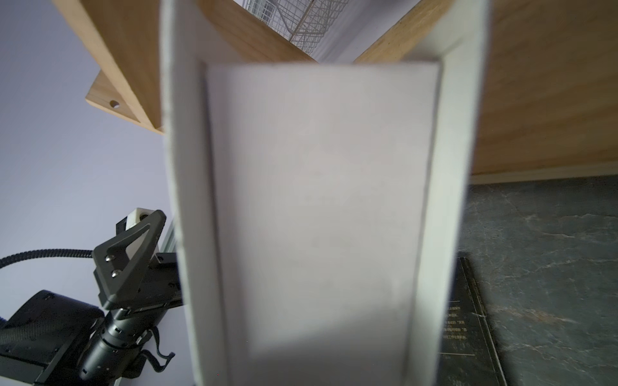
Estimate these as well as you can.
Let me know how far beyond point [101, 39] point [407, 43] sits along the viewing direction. 5 inches
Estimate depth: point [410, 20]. 9 inches
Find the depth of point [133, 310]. 9 inches
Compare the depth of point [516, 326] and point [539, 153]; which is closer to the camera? Point [539, 153]
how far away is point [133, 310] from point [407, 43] 15 inches
